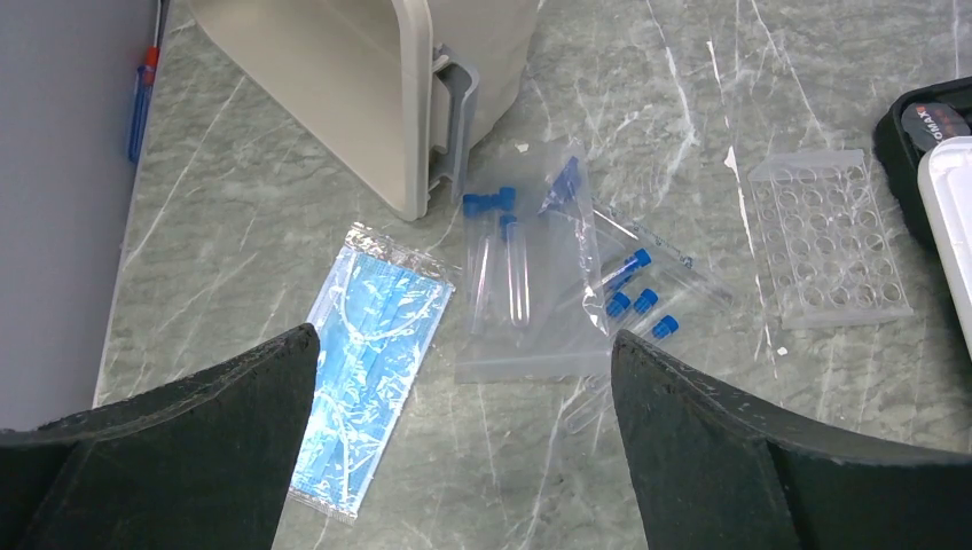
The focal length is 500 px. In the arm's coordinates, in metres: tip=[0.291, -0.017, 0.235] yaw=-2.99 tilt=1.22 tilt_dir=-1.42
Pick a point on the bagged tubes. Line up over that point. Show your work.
Bagged tubes: pixel (499, 246)
Where the gripper would land: (472, 403)
Offset right in the picture ≈ 0.018 m
Offset up in the picture ≈ 0.121 m
Picture right, in the arm's axes = (cos(yaw), sin(yaw)) = (cos(-2.99), sin(-2.99)) = (-0.989, -0.151)
Picture up, in the arm's axes = (-sin(yaw), cos(yaw)) = (0.151, -0.989)
Move = offset right × picture right + offset up × picture up = 0.018 × (-0.989, -0.151) + 0.121 × (0.151, -0.989) = (0.000, -0.122) m
Goal = tip + move = (0.291, -0.017) + (0.000, -0.122) = (0.291, -0.139) m
Length of the move = √(0.000² + (-0.122)²) = 0.122 m
Lined up before moving (within 0.02 m)? 0.122 ≥ 0.02, so no
